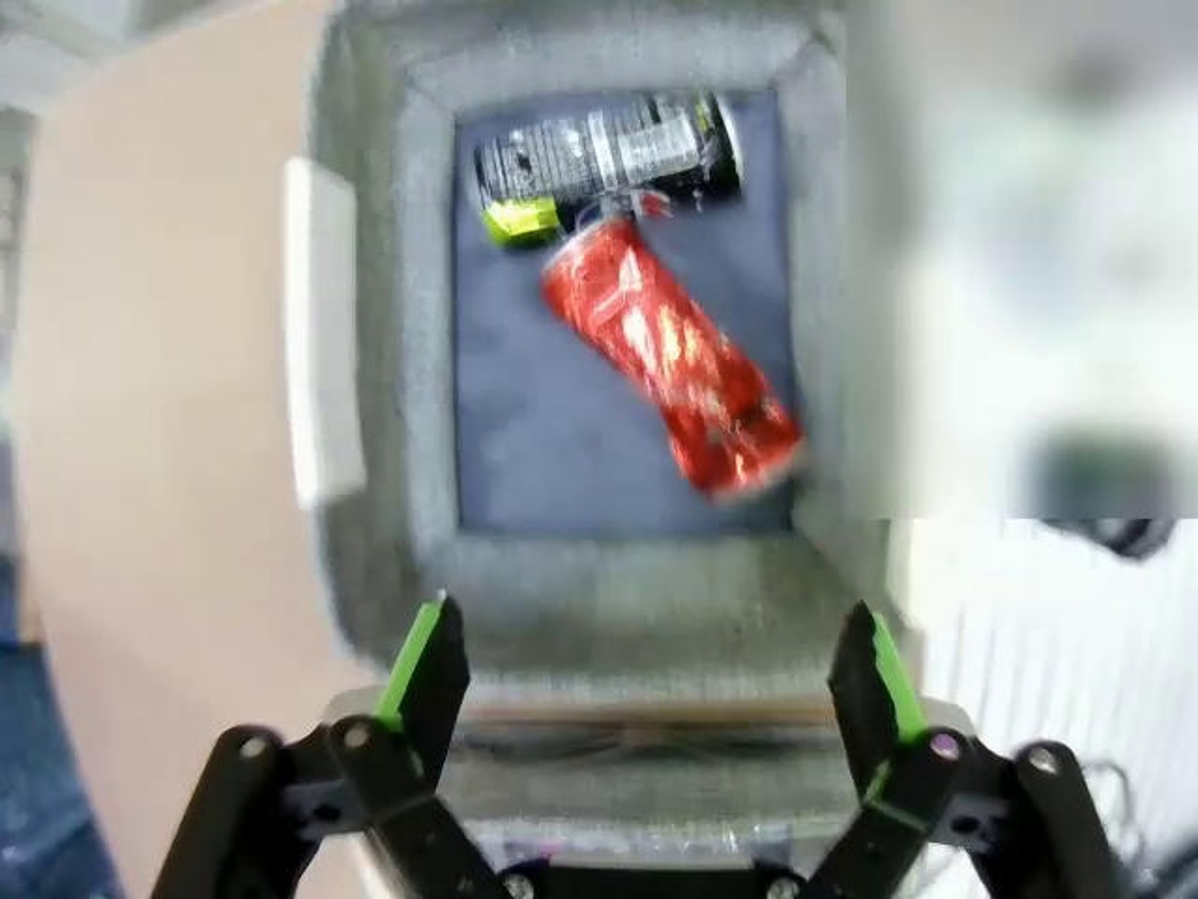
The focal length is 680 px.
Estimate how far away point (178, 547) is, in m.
0.36
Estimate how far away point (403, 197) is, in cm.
29.4
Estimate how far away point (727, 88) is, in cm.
28.2
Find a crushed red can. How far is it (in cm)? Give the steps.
Position in the image: (734, 439)
Opposite edges: (574, 236), (771, 484)
Size in pixels = √((771 - 574)² + (484 - 236)²) = 317 px
True size ≈ 12.8 cm
Distance = focal length × true size / size in pixels = 680 × 12.8 / 317 = 27.5 cm
